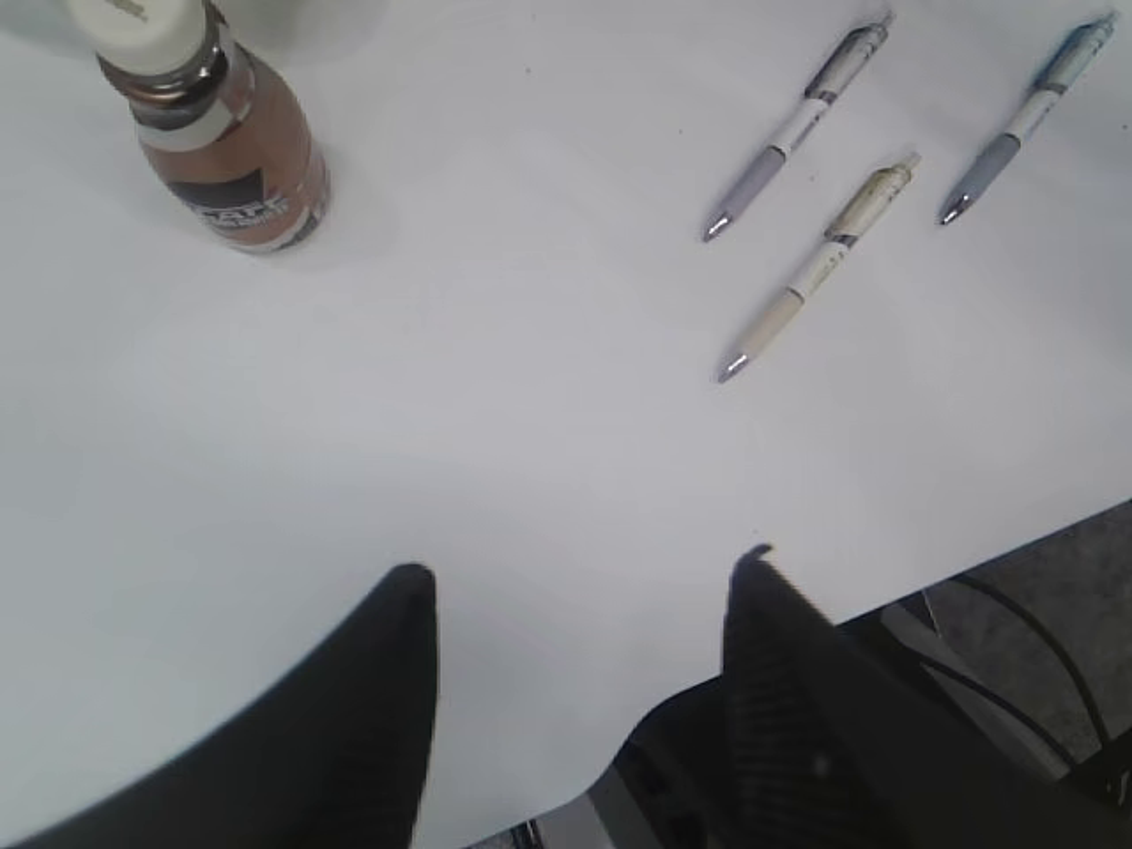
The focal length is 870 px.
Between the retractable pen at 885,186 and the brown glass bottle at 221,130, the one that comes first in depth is the brown glass bottle.
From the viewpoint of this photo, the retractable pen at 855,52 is 42.2 cm away.
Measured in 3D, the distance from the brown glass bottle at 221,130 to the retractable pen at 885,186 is 29.6 cm.
